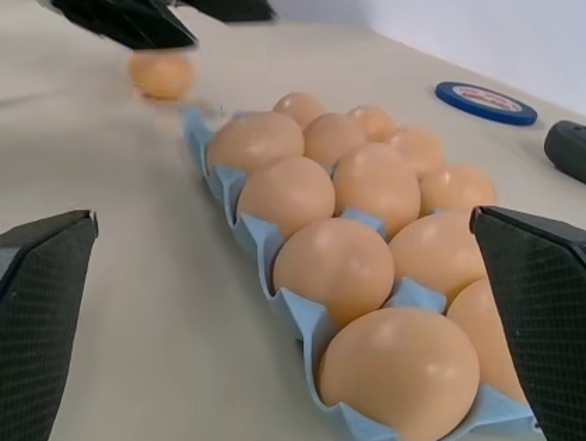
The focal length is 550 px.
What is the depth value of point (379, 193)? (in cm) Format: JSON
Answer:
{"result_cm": 25.0}
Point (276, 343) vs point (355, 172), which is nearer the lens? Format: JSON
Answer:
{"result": "point (276, 343)"}
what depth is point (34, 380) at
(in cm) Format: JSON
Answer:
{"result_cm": 7.3}
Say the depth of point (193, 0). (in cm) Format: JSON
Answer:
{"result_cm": 31.2}
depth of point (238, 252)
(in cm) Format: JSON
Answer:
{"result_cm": 25.7}
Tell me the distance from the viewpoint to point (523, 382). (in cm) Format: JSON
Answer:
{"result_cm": 8.9}
